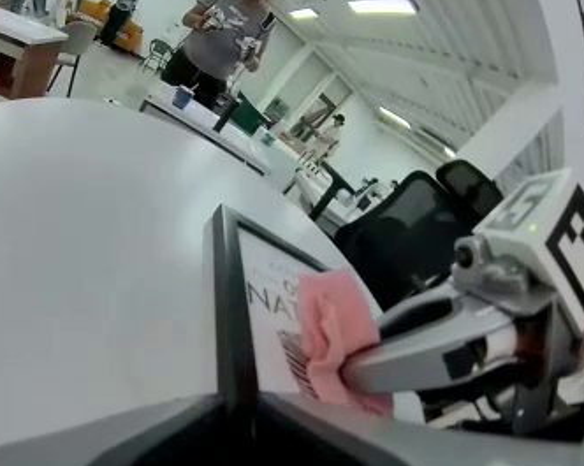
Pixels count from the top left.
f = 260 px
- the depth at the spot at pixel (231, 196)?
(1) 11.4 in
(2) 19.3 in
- (1) 11.4 in
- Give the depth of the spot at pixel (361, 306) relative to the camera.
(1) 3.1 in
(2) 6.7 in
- (2) 6.7 in
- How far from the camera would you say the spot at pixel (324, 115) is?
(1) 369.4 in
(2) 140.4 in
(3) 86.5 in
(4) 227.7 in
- (4) 227.7 in
